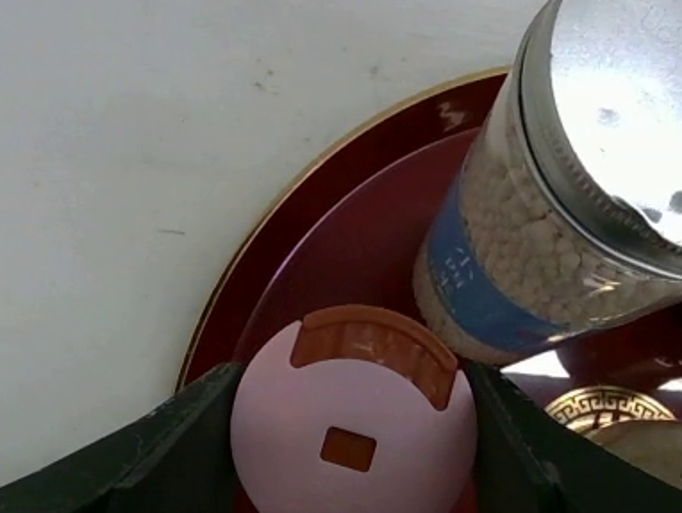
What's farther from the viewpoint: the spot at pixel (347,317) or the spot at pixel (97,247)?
the spot at pixel (97,247)

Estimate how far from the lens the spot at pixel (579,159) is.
0.104 m

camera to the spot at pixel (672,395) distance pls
0.244 m

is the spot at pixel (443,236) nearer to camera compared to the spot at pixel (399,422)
no

